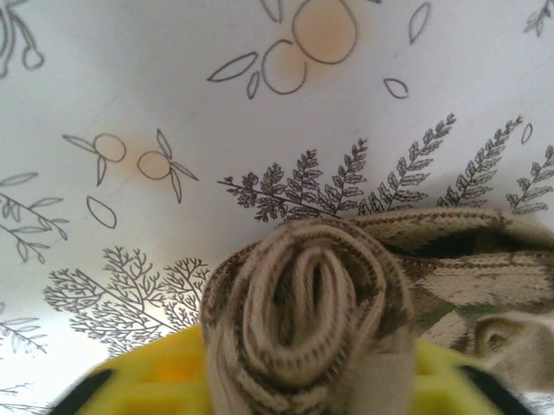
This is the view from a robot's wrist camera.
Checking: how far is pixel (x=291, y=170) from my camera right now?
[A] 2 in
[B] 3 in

[B]

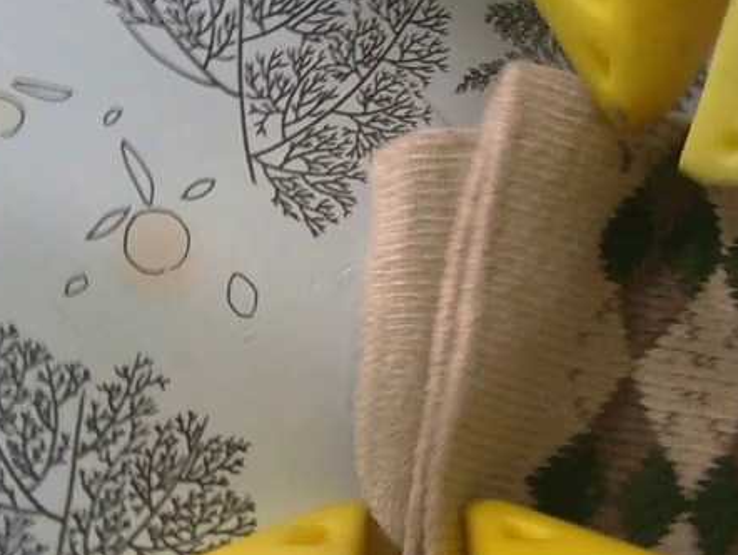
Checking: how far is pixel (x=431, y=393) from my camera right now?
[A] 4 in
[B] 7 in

[A]

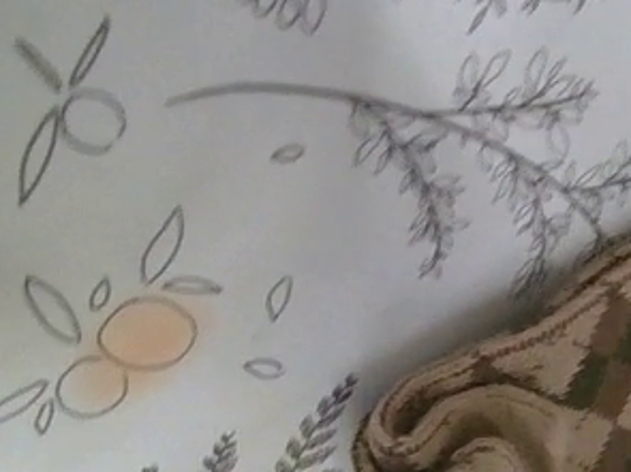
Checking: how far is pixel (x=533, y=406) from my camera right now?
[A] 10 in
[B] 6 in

[B]

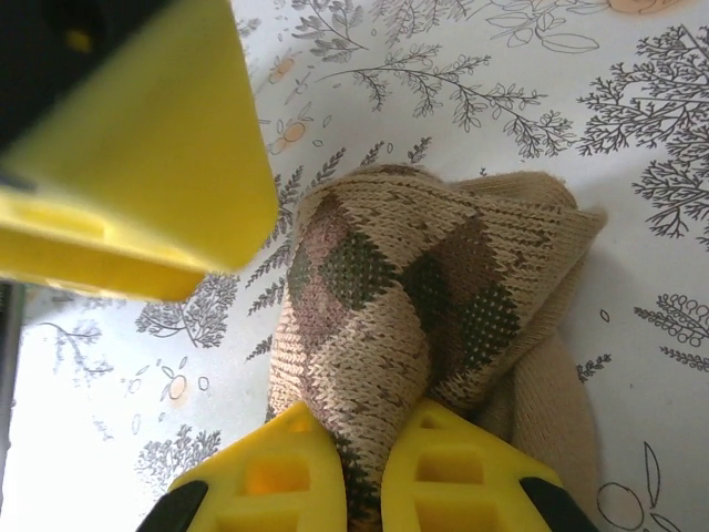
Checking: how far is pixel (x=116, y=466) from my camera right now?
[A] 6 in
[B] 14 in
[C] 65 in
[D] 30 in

[A]

